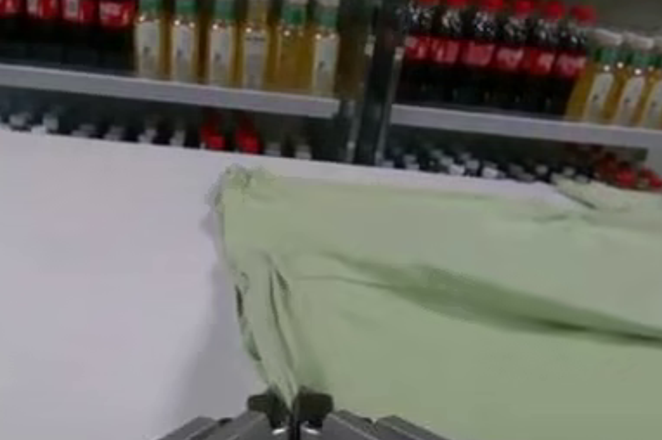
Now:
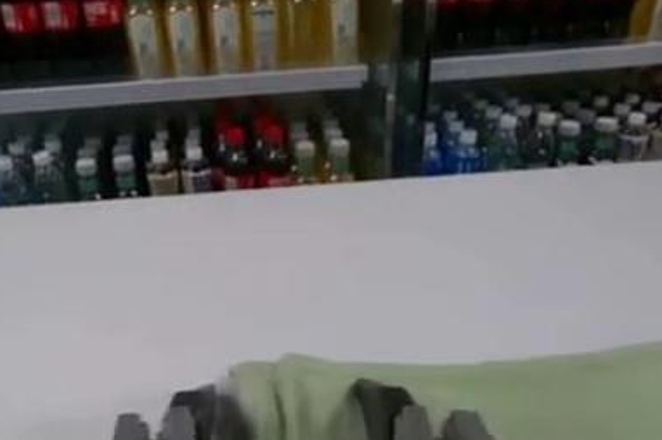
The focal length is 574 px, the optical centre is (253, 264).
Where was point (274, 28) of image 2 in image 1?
[263, 54]
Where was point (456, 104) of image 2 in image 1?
[416, 150]
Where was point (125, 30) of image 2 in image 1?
[133, 32]
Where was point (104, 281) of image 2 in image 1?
[84, 183]
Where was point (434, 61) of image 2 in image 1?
[395, 106]
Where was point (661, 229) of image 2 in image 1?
[495, 218]
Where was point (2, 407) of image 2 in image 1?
[1, 233]
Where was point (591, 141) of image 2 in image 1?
hidden
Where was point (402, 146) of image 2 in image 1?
hidden
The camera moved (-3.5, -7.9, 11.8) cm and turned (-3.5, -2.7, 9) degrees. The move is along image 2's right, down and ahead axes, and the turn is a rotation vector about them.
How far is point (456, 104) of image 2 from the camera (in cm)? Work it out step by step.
Match in image 1: (416, 150)
Lens distortion: small
Corrected for the turn = (416, 150) rotated by (3.5, 2.7, -9) degrees = (425, 84)
Disparity in x = 425 - 456 = -31 px
Pixels from centre = 425 - 253 = 172 px
Depth = (focal length × move right - pixels from centre × move ahead) / disparity = (574 × (-3.5) - 172 × 11.8) / (-31) = (-2009 - 2029.6) / (-31) = -4038.6 / (-31) = 130.3 cm
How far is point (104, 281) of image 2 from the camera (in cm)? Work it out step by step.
Match in image 1: (84, 183)
Lens distortion: small
Corrected for the turn = (84, 183) rotated by (3.5, 2.7, -9) degrees = (98, 174)
Disparity in y = 174 - 281 = -107 px
Pixels from centre = 174 - 264 = -90 px
Depth = (focal length × move down - pixels from centre × move ahead) / disparity = (574 × (-7.9) - (-90) × 11.8) / (-107) = (-4534.6 - (-1062)) / (-107) = -3472.6 / (-107) = 32.5 cm
